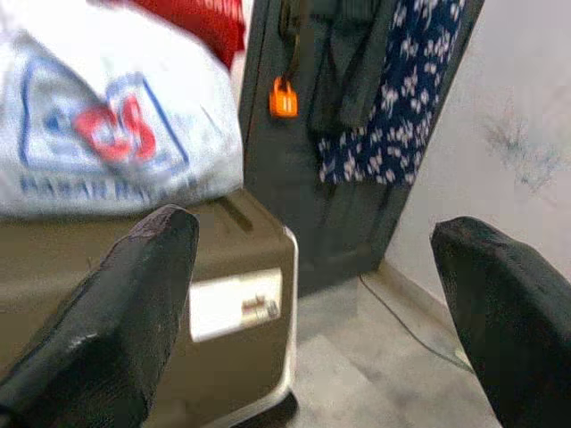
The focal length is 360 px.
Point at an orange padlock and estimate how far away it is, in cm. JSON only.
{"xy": [282, 97], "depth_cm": 83.7}
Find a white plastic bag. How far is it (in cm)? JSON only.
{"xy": [119, 118], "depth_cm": 33.8}
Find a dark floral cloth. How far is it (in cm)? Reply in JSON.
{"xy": [384, 152], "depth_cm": 108.8}
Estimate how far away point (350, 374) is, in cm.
108.7
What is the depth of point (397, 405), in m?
1.024
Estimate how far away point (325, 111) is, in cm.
91.2
